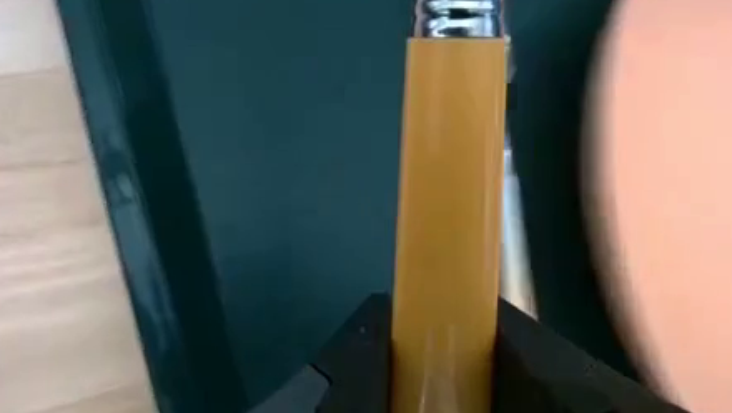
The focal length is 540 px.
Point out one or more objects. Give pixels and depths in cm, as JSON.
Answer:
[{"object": "spoon", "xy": [446, 240], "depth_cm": 8.0}]

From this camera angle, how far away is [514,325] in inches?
3.33

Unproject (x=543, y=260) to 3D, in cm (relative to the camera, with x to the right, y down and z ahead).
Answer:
(5.9, 1.8, 17.9)

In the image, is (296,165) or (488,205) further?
(296,165)

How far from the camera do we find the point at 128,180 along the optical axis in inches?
5.99

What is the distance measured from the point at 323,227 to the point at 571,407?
123 mm

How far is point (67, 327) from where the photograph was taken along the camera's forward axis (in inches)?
5.98

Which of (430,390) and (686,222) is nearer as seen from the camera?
(430,390)

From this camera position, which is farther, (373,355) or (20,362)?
(20,362)

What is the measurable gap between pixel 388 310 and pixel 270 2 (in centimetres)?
12.8

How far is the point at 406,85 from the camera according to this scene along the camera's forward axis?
82 millimetres

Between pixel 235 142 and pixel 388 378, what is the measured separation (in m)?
0.114

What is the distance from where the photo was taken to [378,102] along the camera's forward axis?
186 millimetres

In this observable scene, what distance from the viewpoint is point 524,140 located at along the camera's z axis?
0.187 m

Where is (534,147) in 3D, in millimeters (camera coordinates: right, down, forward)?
(59, -20, 187)

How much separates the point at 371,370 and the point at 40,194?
0.129 metres

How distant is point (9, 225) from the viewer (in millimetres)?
152

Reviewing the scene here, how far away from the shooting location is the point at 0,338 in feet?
0.483
